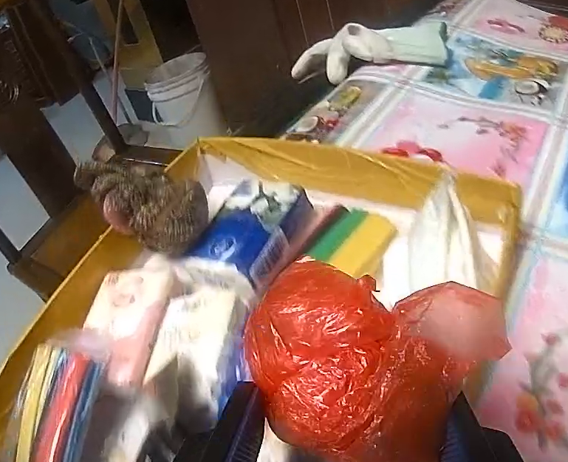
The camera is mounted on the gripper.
Check: the box at 309,158 nearer than 70 cm to camera? Answer yes or no. Don't guess: give "null" if it isn't shown.
Yes

How far away does the surface at 459,357 sit from the point where this was shot? No need to be exact. Tell me briefly.
Along the camera's viewing axis, the surface at 459,357 is 10 cm out.

how far is it the surface at 87,22 to the surface at 129,27
No need to be exact. Tell me briefly.
The surface at 87,22 and the surface at 129,27 sit about 172 cm from each other.

Is there a white glove in view? Answer yes or no.
Yes

